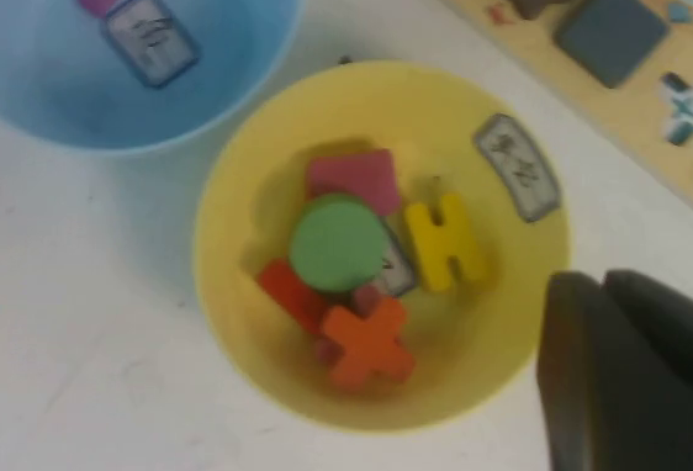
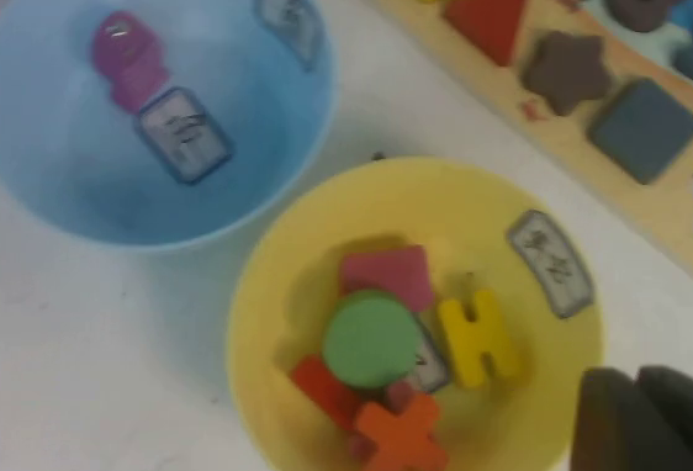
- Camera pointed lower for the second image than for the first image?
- no
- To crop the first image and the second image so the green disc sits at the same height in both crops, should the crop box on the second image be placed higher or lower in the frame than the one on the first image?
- lower
